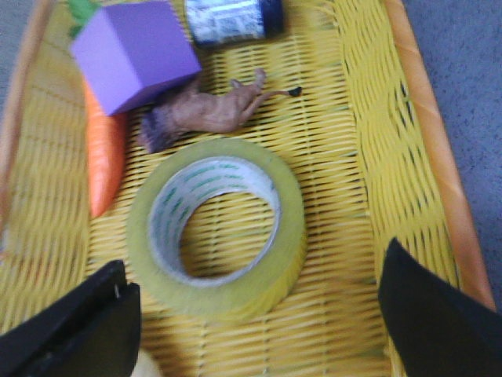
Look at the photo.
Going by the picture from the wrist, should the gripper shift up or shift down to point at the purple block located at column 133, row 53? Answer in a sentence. In this camera frame, the fingers aim at the purple block located at column 133, row 53 once they move up.
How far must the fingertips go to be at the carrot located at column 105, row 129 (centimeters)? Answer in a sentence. The carrot located at column 105, row 129 is located 23.3 cm from the end effector's fingertips.
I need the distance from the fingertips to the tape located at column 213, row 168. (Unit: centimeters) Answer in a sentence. From the end effector fingertips to the tape located at column 213, row 168 it is 15.4 cm.
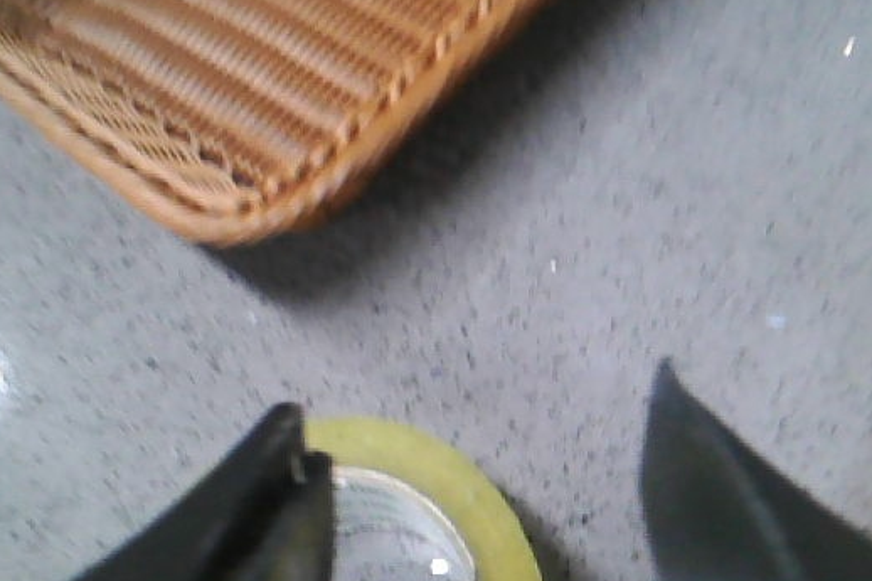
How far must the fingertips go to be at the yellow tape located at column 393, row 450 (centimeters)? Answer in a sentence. The yellow tape located at column 393, row 450 is located 11.0 cm from the end effector's fingertips.
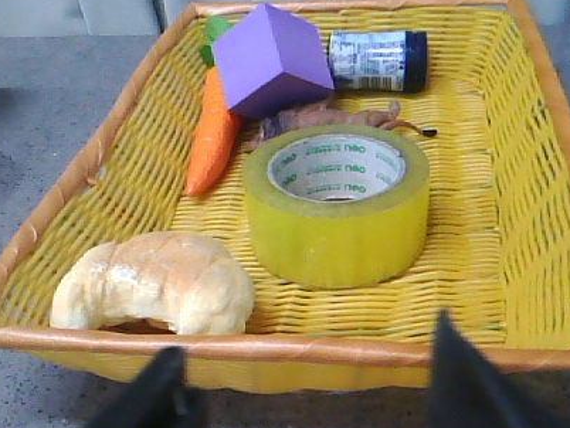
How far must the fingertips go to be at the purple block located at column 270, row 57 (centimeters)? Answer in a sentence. The purple block located at column 270, row 57 is located 39.7 cm from the end effector's fingertips.
